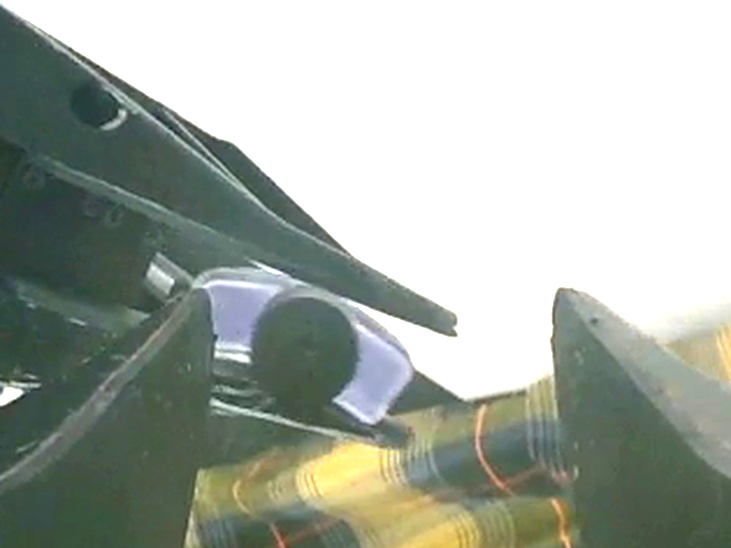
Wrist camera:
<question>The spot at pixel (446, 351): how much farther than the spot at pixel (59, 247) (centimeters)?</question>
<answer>25.7</answer>
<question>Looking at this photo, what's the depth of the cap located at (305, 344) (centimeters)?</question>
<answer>15.9</answer>
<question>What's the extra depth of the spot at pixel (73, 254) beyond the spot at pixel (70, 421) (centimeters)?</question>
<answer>9.8</answer>
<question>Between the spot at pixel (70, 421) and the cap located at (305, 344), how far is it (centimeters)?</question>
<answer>6.8</answer>
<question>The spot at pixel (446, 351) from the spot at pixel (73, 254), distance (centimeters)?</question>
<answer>27.6</answer>
